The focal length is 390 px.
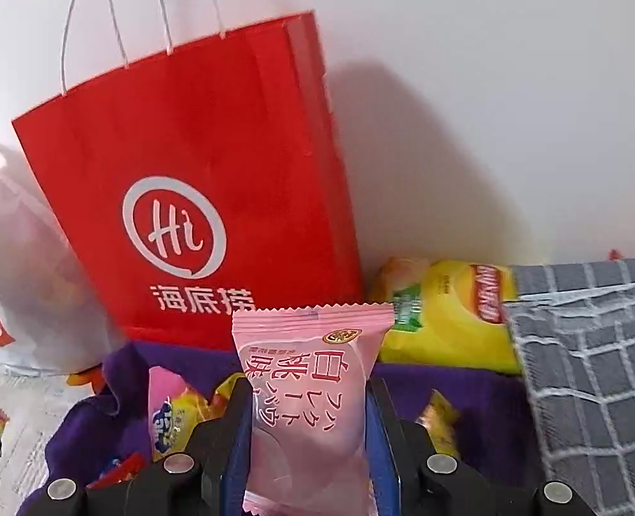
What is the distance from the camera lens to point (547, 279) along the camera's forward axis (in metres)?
0.29

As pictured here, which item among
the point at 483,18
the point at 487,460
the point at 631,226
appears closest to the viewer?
the point at 487,460

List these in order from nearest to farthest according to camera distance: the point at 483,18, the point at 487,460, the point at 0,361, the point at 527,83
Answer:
the point at 487,460 < the point at 483,18 < the point at 527,83 < the point at 0,361

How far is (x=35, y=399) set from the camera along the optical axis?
13.25 inches

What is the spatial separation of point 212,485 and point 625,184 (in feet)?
1.35

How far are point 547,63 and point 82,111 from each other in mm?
348

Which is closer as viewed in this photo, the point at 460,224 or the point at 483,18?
the point at 483,18

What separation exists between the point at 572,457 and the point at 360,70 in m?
0.31

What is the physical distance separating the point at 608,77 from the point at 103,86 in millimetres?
386

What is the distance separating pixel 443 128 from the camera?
0.31 metres

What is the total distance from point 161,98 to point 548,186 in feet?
1.06

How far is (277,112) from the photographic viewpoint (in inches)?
7.57

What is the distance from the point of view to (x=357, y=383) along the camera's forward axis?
0.10m

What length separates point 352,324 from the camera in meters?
0.12

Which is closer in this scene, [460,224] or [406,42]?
[406,42]

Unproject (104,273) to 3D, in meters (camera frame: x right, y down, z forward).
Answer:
(-0.183, 0.010, 0.302)

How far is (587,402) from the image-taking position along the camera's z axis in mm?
211

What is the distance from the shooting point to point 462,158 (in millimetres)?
319

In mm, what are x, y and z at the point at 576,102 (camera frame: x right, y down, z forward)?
(222, -139, 266)

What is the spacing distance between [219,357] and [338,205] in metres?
0.16

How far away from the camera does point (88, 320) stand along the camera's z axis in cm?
34.7

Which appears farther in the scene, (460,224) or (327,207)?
(460,224)

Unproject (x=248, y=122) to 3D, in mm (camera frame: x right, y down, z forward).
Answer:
(-36, -73, 199)
